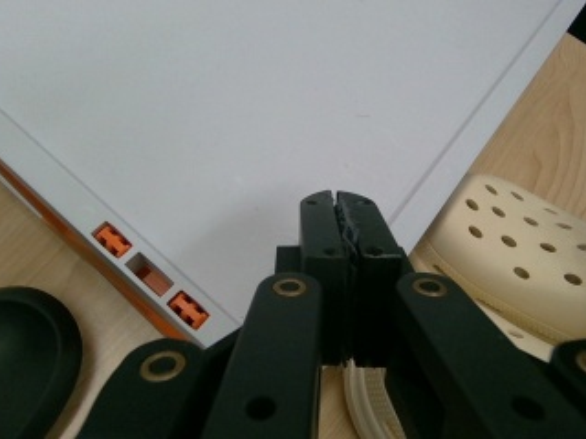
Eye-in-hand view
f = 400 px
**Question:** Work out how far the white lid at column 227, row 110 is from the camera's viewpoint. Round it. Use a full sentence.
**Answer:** The white lid at column 227, row 110 is at a depth of 0.12m.

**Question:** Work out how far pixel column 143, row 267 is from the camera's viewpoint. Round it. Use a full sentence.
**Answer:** Pixel column 143, row 267 is at a depth of 0.10m.

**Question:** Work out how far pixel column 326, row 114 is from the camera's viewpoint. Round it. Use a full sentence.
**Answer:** Pixel column 326, row 114 is at a depth of 0.13m.

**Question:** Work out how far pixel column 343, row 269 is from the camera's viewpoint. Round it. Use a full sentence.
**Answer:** Pixel column 343, row 269 is at a depth of 0.07m.

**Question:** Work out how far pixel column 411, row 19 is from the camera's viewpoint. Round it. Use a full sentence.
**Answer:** Pixel column 411, row 19 is at a depth of 0.16m.

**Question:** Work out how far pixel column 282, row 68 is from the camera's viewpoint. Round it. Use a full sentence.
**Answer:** Pixel column 282, row 68 is at a depth of 0.13m.

